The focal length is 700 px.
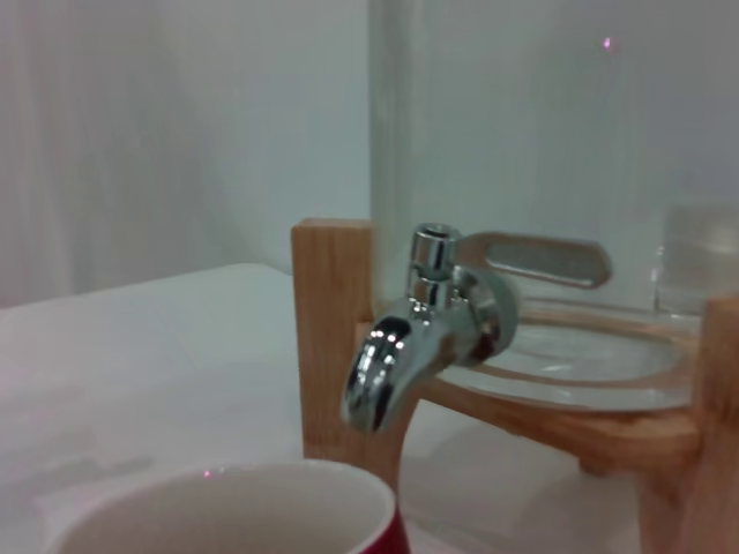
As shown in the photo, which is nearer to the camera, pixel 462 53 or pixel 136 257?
pixel 462 53

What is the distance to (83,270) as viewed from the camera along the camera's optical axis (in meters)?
0.966

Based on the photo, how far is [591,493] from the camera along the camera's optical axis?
365 mm

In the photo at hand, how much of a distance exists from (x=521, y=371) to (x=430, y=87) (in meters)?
0.102

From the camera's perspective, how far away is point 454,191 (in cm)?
22.7

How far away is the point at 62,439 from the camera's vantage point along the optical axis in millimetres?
409

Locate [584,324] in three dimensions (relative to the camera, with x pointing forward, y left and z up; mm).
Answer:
(283, -84, -18)

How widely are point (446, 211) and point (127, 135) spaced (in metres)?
0.726

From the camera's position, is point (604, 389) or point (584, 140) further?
point (604, 389)

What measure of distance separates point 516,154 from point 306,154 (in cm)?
45.0

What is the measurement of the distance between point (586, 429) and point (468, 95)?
11.1 centimetres

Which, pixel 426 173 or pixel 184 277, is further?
pixel 184 277

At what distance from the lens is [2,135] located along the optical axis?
889 millimetres

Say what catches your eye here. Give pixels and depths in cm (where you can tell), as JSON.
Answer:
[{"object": "cup", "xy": [231, 513]}, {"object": "faucet", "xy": [422, 329], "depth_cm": 20.3}]

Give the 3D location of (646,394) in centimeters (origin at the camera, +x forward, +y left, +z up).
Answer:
(23.0, -8.8, -3.7)

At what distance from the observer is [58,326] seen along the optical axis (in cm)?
57.8

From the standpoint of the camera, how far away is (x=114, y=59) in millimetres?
830

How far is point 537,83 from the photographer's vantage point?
0.204 m
